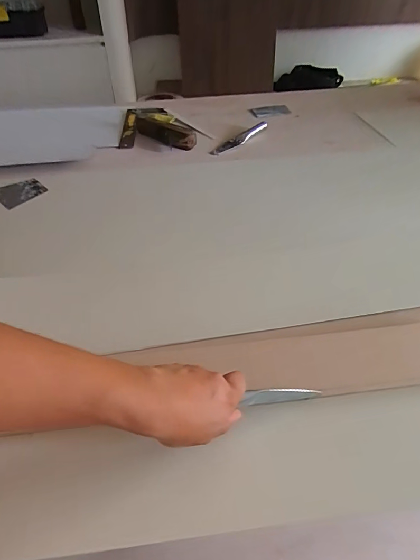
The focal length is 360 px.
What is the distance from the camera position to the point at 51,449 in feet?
1.27

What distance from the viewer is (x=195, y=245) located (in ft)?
2.85

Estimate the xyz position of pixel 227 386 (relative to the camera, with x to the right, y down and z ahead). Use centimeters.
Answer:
(1.7, 10.8, 36.6)

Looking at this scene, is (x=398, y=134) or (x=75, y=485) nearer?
(x=75, y=485)

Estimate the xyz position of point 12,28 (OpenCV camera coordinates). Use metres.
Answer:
(-0.912, -1.160, 1.598)

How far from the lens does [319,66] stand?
2119 mm

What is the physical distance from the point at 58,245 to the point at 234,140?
520mm

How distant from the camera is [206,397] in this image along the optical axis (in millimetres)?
339

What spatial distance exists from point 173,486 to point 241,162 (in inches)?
28.66

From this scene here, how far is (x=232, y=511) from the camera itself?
1.175ft

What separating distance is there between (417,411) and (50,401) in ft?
1.35

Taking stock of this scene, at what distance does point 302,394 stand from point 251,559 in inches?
30.27

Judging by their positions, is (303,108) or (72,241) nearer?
(72,241)

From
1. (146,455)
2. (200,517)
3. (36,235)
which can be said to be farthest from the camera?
(36,235)

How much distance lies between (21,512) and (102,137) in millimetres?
1043

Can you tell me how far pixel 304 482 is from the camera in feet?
1.33

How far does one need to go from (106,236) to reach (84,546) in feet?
2.12

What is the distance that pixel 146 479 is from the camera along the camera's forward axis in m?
0.38

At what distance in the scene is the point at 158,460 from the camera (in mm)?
393

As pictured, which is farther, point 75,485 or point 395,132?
point 395,132

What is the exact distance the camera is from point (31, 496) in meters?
0.35

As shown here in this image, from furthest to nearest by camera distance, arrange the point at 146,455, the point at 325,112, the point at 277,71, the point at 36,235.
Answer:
the point at 277,71 → the point at 325,112 → the point at 36,235 → the point at 146,455

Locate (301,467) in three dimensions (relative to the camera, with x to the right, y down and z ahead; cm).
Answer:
(10.4, 21.5, 41.6)
